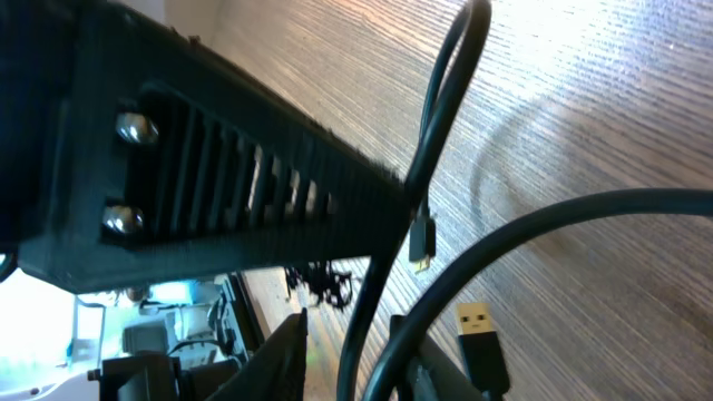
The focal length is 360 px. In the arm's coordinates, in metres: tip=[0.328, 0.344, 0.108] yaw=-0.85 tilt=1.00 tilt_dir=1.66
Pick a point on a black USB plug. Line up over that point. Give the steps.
Black USB plug: pixel (484, 360)
Spot straight below the gripper: (552, 289)
Offset right in the picture ≈ 0.001 m
Offset up in the picture ≈ -0.020 m
Picture right, in the arm's axes = (cos(yaw), sin(yaw)) = (cos(-0.85), sin(-0.85)) = (0.660, -0.751)
Picture up, in the arm's axes = (-sin(yaw), cos(yaw)) = (0.751, 0.660)
Move = offset right * picture right + offset up * picture up = 0.001 * (0.660, -0.751) + (-0.020) * (0.751, 0.660) = (-0.014, -0.014) m
Goal = tip + move = (0.328, 0.344) + (-0.014, -0.014) = (0.314, 0.330) m
Distance to move = sqrt((-0.014)^2 + (-0.014)^2) = 0.01980 m
Lined up before moving (within 0.02 m)? 0.01980 < 0.02, so yes
